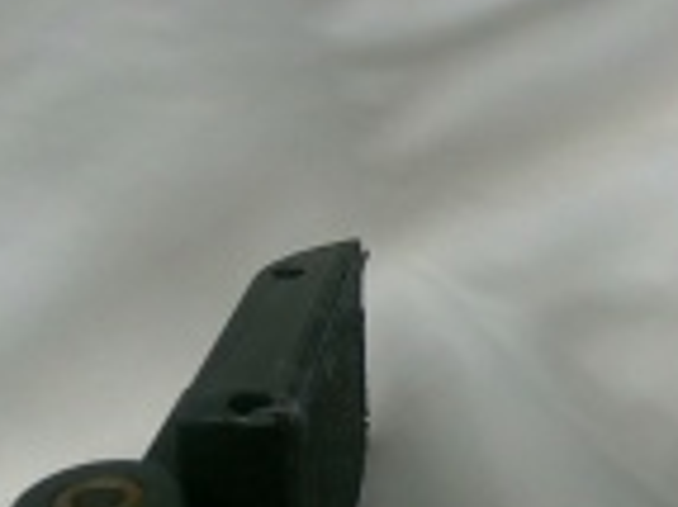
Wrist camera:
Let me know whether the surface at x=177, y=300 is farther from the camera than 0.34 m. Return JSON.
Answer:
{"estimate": false}
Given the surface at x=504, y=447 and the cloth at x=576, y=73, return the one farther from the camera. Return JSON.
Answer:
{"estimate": "cloth at x=576, y=73"}
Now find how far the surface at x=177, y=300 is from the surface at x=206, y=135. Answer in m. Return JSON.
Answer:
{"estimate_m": 0.034}
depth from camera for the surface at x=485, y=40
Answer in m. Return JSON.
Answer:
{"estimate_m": 0.203}
